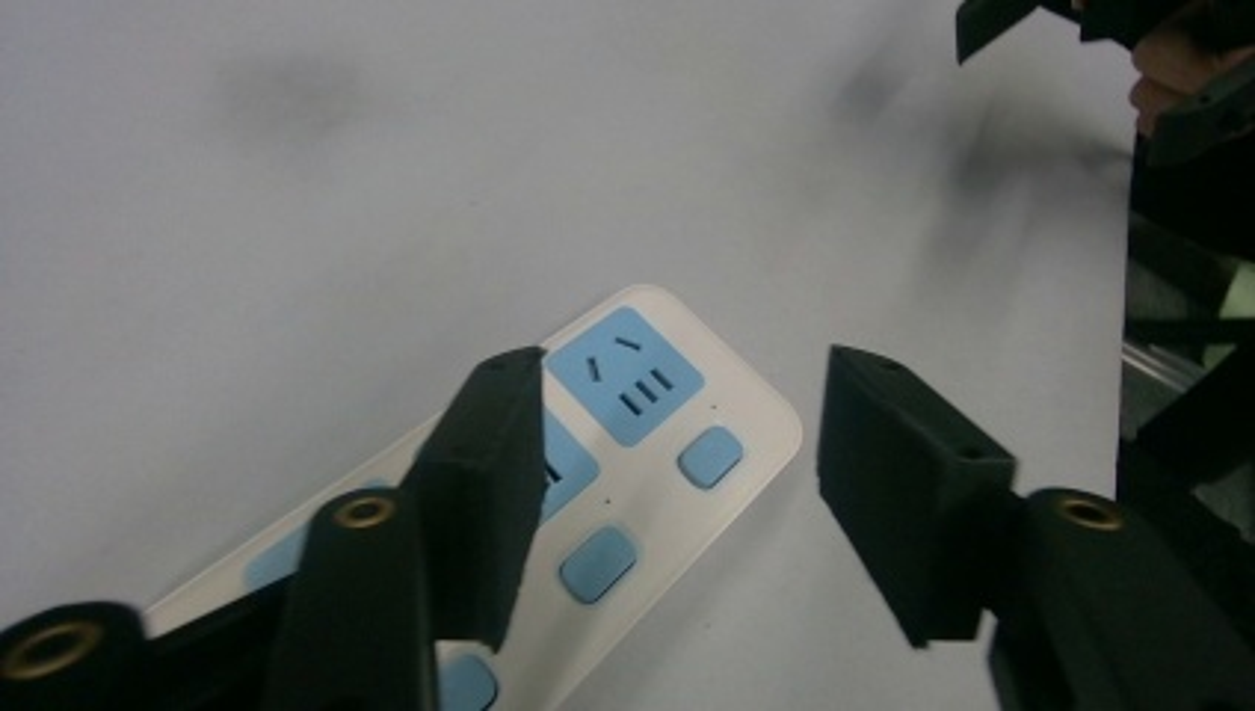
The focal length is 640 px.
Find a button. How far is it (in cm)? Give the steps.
Pixel: (599, 564)
Opposite edges: (570, 591), (624, 537)
Size in the image = sqrt((624 - 570)^2 + (591 - 537)^2) = 76 px
Physical size ≈ 1.8 cm
Distance = focal length * physical size / size in the image = 640 * 1.8 / 76 = 15.2 cm
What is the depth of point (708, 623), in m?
0.179
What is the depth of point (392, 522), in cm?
6.6
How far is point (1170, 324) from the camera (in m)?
1.135
